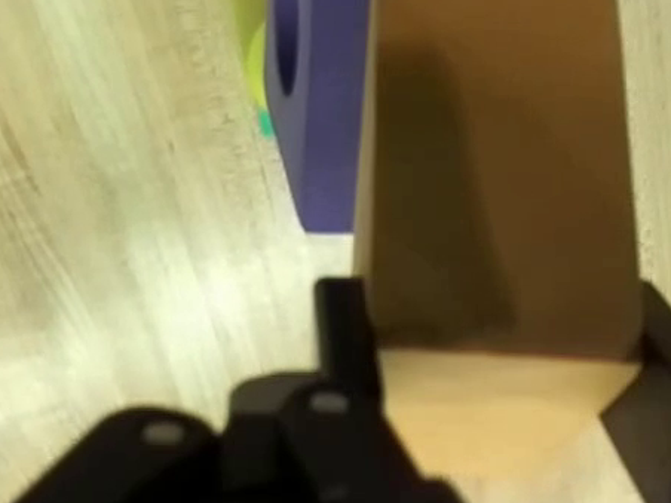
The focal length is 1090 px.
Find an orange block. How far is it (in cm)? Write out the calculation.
Pixel: (495, 214)
Edge pixels: (358, 196), (631, 196)
Size in the image = 631 - 358 = 273 px
Real size: about 4.0 cm
Distance from the camera = focal length * real size / size in the image = 1090 * 4.0 / 273 = 16.0 cm
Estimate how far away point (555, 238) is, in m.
0.156
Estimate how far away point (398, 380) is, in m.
0.157
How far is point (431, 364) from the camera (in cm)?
15.2
